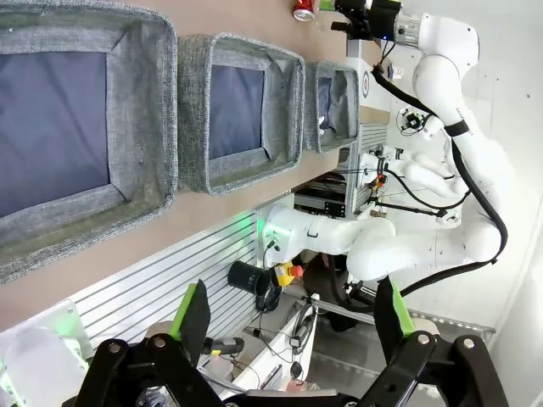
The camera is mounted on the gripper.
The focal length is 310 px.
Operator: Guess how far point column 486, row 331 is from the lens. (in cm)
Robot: 304.8cm
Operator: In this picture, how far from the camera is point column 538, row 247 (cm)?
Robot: 245.6cm
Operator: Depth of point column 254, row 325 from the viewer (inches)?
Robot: 42.1in
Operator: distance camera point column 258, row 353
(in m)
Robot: 0.977m
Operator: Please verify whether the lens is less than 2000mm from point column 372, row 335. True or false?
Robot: False
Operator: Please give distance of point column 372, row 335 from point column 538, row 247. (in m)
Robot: 2.242m
